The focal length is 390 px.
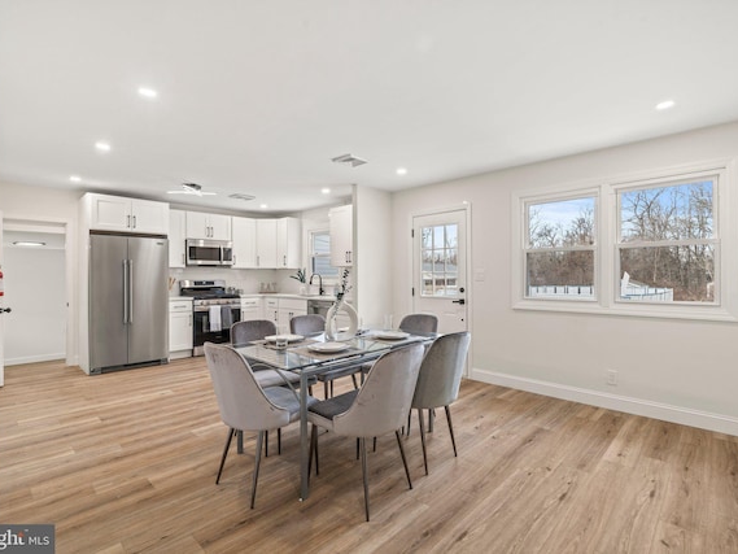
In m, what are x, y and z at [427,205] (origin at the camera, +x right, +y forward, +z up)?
(0.79, 5.18, 0.95)

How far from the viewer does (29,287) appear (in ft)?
18.7

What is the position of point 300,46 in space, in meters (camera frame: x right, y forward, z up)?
(-0.37, 2.10, 1.24)

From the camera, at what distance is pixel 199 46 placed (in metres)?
2.10

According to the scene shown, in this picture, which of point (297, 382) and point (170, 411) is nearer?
point (297, 382)

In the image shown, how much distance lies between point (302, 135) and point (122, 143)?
166 centimetres

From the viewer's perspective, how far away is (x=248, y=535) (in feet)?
6.46

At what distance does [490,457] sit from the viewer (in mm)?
2721

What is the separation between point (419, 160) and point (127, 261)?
4119mm

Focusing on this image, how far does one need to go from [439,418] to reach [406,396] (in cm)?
145

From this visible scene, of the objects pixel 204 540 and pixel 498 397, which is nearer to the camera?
pixel 204 540

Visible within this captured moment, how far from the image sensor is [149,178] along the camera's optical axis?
4.82 m

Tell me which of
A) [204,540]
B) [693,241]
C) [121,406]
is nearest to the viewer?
[204,540]

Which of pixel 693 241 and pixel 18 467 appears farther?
pixel 693 241

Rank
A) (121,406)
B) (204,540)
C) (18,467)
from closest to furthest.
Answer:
1. (204,540)
2. (18,467)
3. (121,406)

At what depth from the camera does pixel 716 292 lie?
314 cm

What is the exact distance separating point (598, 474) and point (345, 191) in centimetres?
433

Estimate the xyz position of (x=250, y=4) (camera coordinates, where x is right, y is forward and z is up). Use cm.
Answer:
(-54, 179, 124)

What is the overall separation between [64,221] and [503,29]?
19.5ft

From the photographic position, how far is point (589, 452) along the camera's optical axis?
109 inches

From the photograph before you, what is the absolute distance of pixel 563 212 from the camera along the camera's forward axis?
4.05m

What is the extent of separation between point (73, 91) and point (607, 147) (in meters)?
4.34

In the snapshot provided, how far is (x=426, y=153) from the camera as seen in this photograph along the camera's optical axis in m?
3.87
